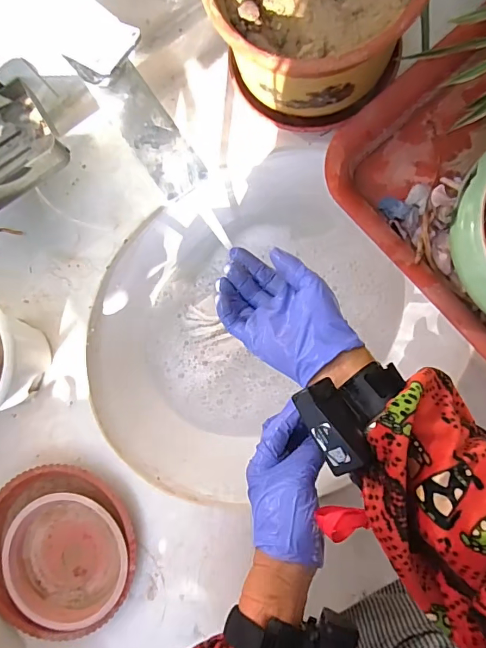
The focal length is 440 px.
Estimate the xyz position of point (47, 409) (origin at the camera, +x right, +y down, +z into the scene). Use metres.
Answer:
(-0.222, 0.096, 0.494)

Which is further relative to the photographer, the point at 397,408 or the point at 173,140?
the point at 173,140

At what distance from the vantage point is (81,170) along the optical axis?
20.12 inches

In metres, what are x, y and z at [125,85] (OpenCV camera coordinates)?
(-0.101, -0.206, 0.375)

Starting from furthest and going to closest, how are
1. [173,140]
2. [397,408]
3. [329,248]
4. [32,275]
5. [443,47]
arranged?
[329,248]
[32,275]
[443,47]
[173,140]
[397,408]

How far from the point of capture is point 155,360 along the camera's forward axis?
1.975ft

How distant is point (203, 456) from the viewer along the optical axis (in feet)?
1.758

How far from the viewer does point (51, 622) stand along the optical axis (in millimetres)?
449

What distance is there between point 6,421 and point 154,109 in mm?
371

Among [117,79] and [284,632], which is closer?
[284,632]

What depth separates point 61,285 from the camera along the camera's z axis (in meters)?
0.508

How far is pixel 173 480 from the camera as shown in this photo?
49.1 centimetres

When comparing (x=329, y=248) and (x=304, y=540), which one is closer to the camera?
(x=304, y=540)

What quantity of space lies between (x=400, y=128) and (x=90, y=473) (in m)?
0.491

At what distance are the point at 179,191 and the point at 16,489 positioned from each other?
37.1 centimetres

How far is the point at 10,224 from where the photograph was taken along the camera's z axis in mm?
518

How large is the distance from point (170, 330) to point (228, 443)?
0.171 meters

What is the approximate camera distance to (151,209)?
1.645ft

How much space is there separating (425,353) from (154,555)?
378 millimetres

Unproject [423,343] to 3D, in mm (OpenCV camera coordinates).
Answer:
(217, 24, 522)

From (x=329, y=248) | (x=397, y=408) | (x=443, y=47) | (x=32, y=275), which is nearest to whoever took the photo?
(x=397, y=408)

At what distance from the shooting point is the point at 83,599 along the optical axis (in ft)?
1.529

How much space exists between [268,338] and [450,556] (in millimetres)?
213
